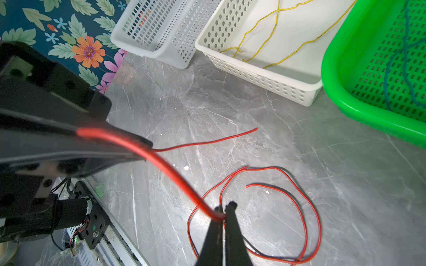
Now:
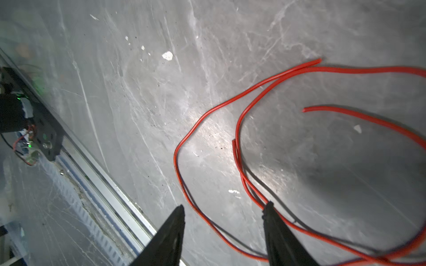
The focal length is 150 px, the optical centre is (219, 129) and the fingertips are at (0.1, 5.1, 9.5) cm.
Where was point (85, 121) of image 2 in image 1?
[129, 211]
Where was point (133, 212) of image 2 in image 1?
out of view
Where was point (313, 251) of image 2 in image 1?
out of view
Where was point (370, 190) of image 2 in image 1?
[281, 222]
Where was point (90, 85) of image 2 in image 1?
[138, 187]
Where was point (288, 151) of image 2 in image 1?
[244, 208]
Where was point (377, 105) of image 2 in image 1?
[270, 181]
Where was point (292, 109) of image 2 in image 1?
[242, 187]
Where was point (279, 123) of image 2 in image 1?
[238, 194]
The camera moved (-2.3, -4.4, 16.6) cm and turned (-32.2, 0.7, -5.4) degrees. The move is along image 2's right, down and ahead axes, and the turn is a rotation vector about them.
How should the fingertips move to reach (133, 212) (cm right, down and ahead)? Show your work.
In image 1: out of view, so can't triangulate
Depth ≈ 21.9 cm
Right of the camera ≈ -12.7 cm
Down from the camera ≈ 11.5 cm
Offset = (right, down, depth) - fingertips = (-12.7, 11.5, 21.9) - (0.1, 5.1, 9.5) = (-12.8, 6.4, 12.4) cm
Between the fingers? no
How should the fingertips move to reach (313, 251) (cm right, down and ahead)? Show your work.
In image 1: out of view, so can't triangulate
Depth ≈ 13.0 cm
Right of the camera ≈ 8.1 cm
Down from the camera ≈ 10.0 cm
Offset = (right, down, depth) - fingertips = (8.1, 10.0, 13.0) - (0.1, 5.1, 9.5) = (8.0, 4.9, 3.5) cm
Between the fingers? no
